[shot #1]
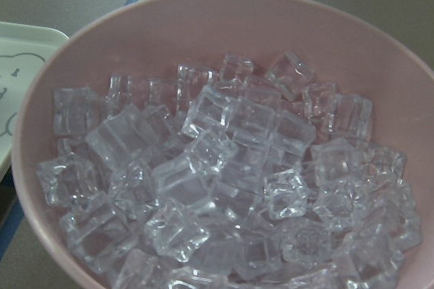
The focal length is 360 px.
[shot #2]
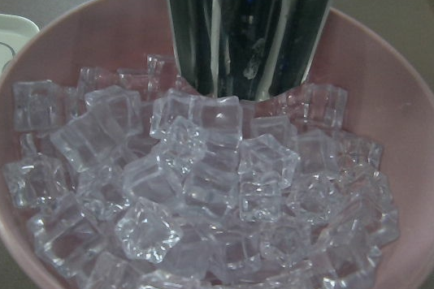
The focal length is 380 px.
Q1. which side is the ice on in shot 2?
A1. left

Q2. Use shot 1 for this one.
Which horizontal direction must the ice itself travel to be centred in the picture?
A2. left

